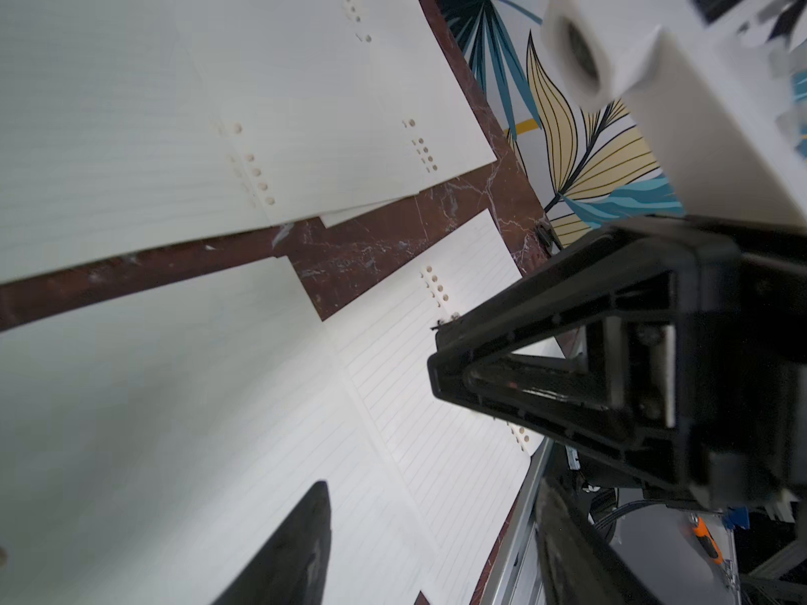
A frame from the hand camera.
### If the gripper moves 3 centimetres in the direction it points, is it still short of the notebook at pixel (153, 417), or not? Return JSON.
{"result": true}

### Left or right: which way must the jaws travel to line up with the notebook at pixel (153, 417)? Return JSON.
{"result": "left"}

